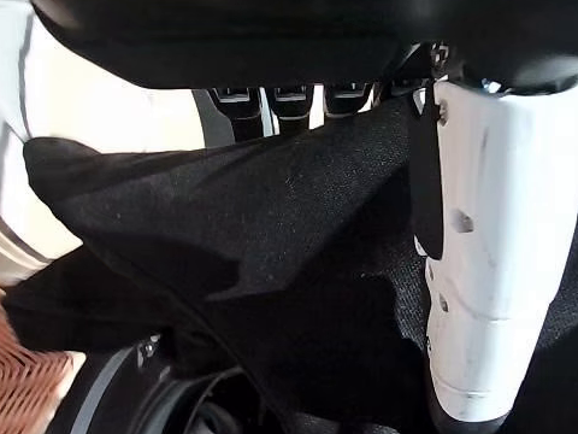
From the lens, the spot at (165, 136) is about 29.8 cm away.
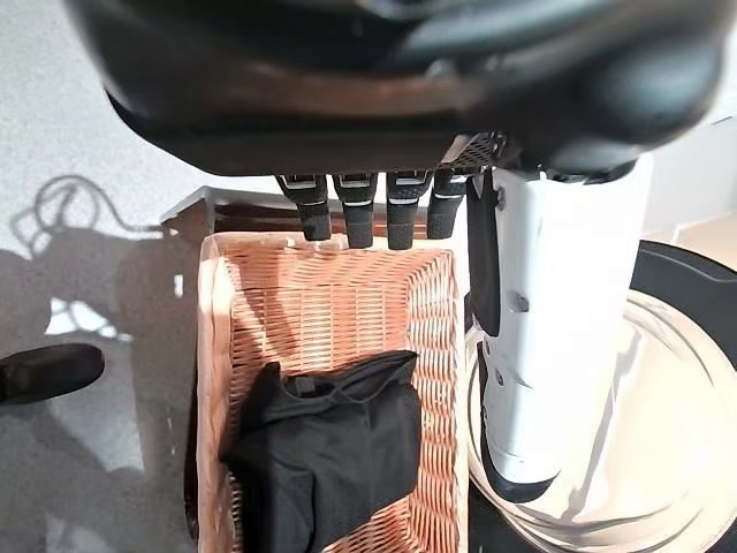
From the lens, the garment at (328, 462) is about 29.8 cm away.
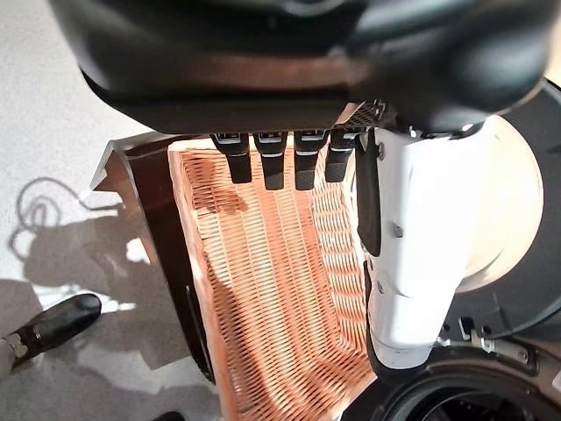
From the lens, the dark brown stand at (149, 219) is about 35.0 cm away.
